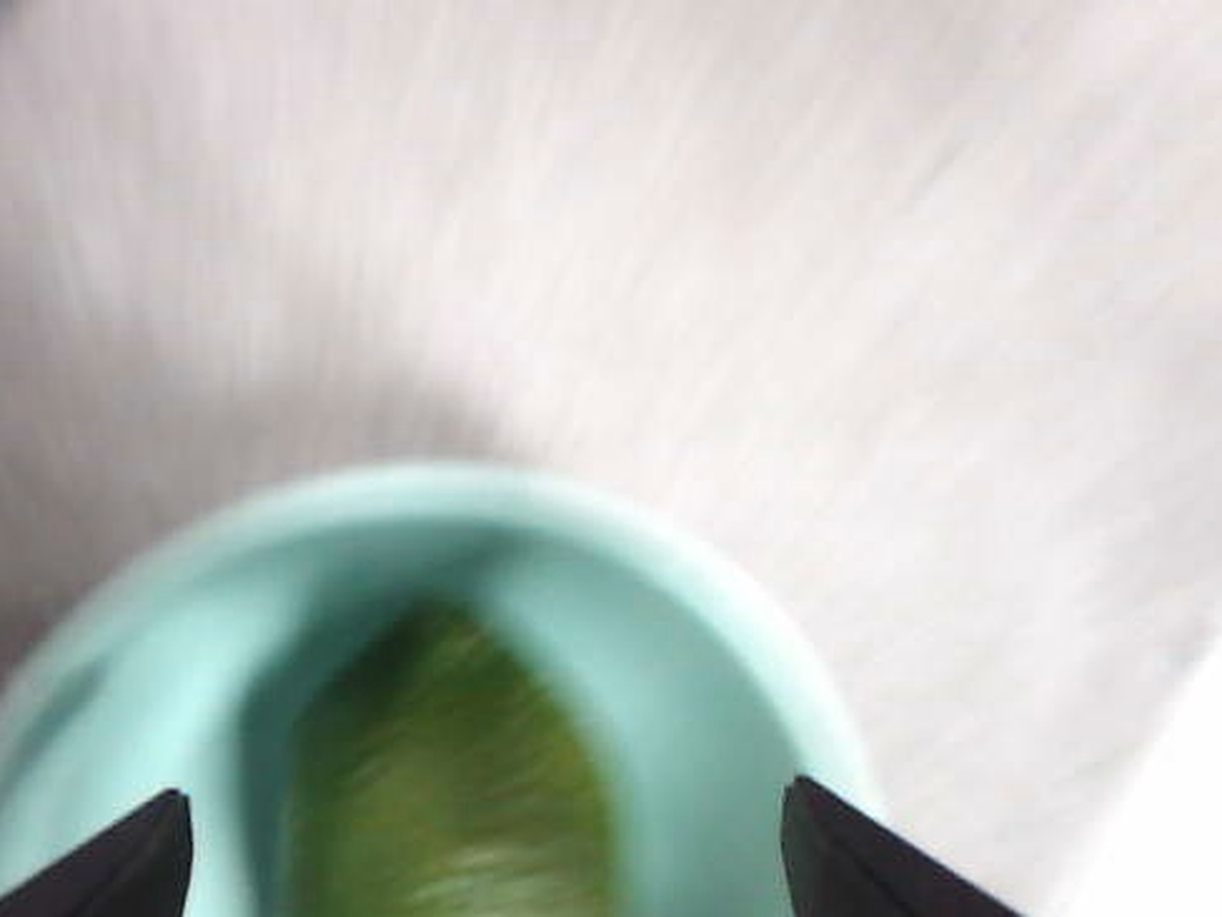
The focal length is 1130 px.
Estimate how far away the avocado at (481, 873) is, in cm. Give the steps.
True size ≈ 4.6 cm
Edge pixels: (286, 873), (614, 873)
Size in the image = 614 - 286 = 328 px
Depth = focal length * true size / size in the image = 1130 * 4.6 / 328 = 15.8 cm
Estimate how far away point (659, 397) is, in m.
0.213
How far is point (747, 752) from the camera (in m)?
0.163
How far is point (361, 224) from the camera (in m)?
0.201
